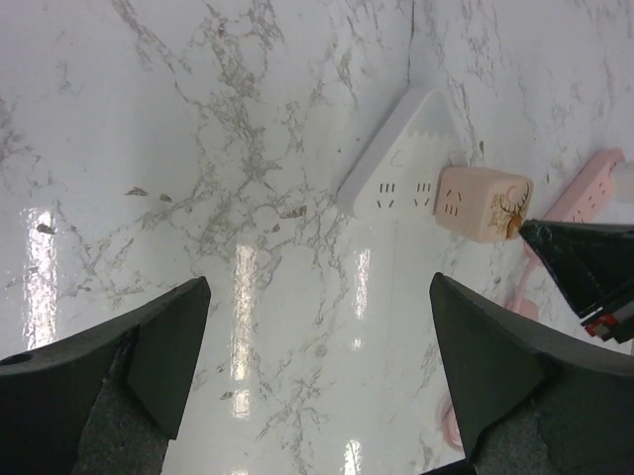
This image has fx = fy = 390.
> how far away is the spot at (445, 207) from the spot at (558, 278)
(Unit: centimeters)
11.3 cm.
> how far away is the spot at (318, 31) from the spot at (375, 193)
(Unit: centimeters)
14.9 cm.
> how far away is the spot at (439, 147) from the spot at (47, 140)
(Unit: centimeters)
30.9 cm.
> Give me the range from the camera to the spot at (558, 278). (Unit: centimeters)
28.4 cm.
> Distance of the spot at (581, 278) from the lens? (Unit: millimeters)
270 mm.
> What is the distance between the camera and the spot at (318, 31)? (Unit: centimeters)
33.3 cm.
